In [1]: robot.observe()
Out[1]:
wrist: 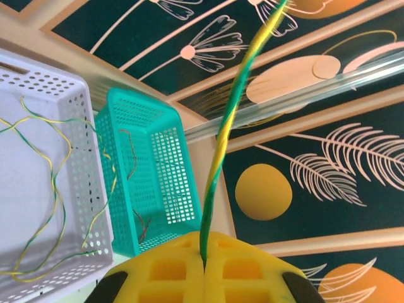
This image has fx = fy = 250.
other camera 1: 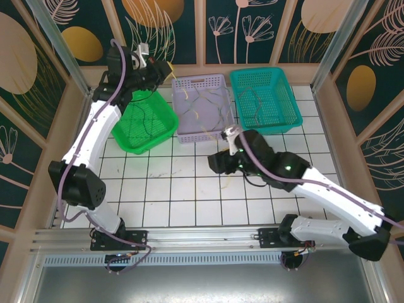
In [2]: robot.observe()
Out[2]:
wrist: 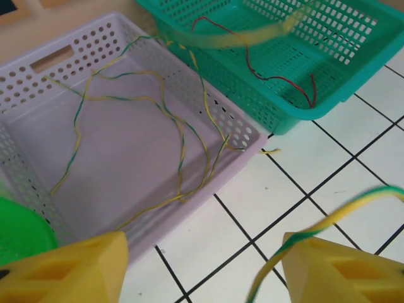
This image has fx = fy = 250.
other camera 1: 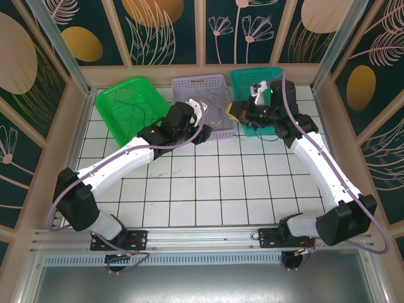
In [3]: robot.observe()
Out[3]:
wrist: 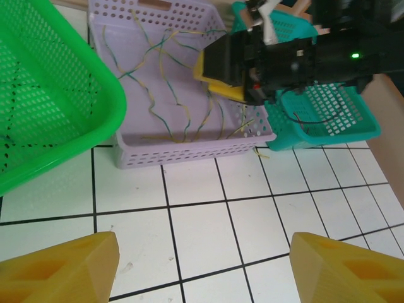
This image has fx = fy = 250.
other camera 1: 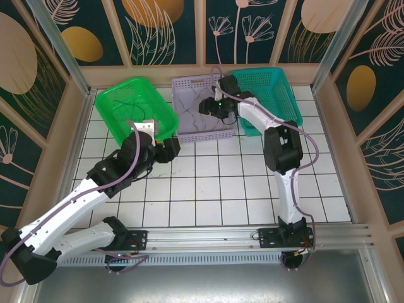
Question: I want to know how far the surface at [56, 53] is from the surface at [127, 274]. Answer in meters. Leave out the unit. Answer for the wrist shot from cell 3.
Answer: 0.305

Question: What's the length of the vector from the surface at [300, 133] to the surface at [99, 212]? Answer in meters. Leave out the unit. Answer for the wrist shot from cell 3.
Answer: 0.321

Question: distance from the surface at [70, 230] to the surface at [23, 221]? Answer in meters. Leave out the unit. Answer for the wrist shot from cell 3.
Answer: 0.051

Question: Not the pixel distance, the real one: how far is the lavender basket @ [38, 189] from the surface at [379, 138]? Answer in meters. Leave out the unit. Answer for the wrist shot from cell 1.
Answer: 0.793

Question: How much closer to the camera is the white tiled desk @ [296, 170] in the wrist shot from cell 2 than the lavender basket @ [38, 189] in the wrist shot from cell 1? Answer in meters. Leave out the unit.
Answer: 0.053

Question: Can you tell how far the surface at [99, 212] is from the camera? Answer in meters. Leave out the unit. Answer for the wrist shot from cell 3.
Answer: 0.322

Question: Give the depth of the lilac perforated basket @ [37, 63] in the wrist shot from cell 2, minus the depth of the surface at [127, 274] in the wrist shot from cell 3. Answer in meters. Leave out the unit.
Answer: 0.073

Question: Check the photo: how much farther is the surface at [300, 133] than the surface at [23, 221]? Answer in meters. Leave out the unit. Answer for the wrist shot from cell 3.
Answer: 0.117

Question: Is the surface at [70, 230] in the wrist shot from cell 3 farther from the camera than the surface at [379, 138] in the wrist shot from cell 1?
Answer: No

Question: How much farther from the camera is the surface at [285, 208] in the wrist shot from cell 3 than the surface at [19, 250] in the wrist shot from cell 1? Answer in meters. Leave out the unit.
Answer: 0.090

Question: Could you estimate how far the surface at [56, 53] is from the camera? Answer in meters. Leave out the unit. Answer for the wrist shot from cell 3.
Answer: 0.337

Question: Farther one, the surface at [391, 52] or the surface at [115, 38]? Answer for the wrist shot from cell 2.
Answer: surface at [115, 38]

